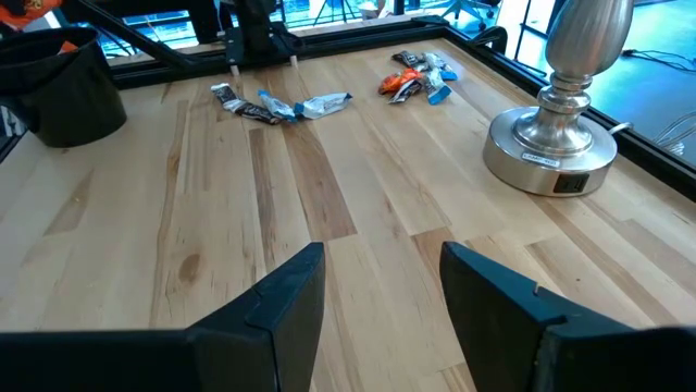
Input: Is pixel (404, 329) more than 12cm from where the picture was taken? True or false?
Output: True
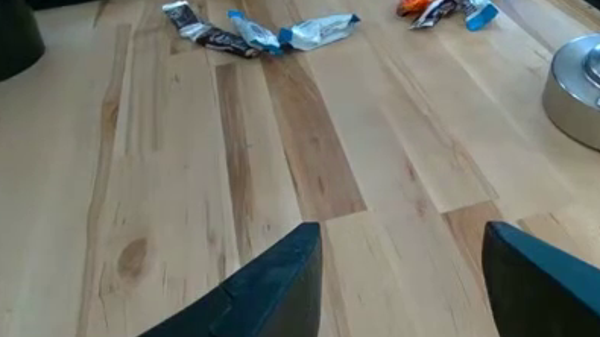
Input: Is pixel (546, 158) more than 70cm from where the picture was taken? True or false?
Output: False
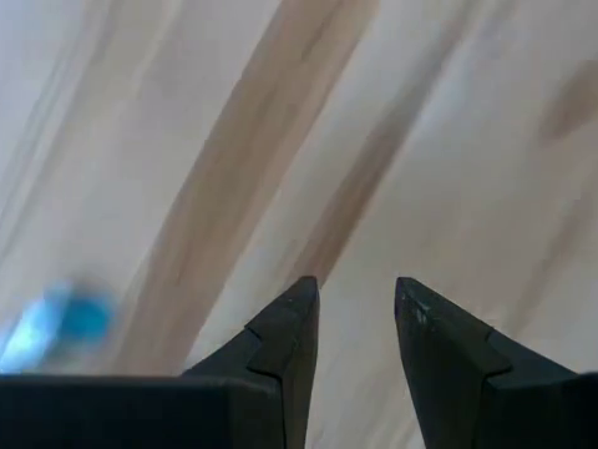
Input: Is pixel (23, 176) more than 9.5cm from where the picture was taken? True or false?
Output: True
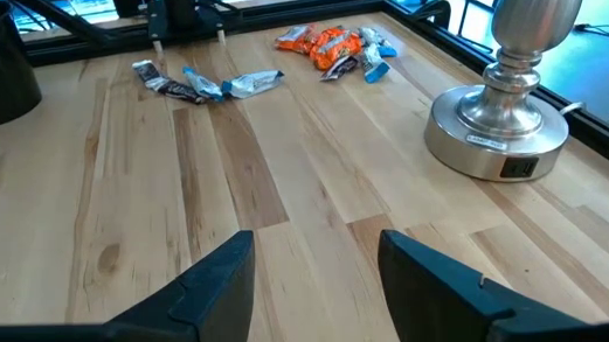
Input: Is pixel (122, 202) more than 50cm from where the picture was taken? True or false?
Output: False
